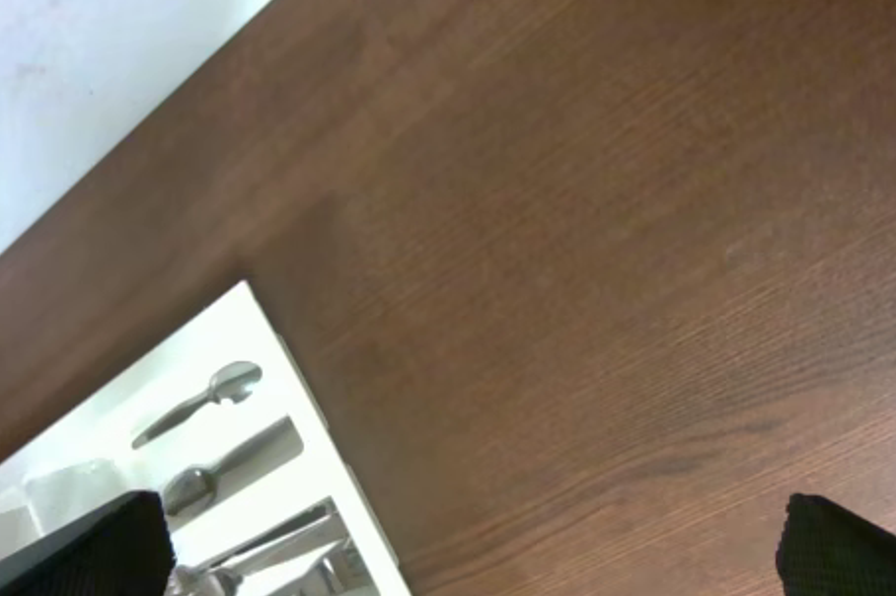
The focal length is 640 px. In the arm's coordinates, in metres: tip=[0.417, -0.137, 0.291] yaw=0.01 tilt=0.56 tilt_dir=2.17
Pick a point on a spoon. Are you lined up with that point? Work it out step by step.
Spoon: pixel (229, 387)
Spot straight below the gripper: (635, 363)
Error right in the image ≈ -0.285 m
Error up in the image ≈ -0.027 m
Image right, in the arm's axes = (cos(yaw), sin(yaw)) = (cos(0.01), sin(0.01)) = (1.000, 0.010)
Image up, in the arm's axes = (-sin(yaw), cos(yaw)) = (-0.010, 1.000)
Move = error right × image right + error up × image up = -0.285 × (1.000, 0.010) + (-0.027) × (-0.010, 1.000) = (-0.285, -0.030) m
Target = tip + move = (0.417, -0.137) + (-0.285, -0.030) = (0.132, -0.167) m
Distance to move = √((-0.285)² + (-0.030)²) = 0.287 m
Lined up (within 0.02 m)? 0.287 ≥ 0.02, so no
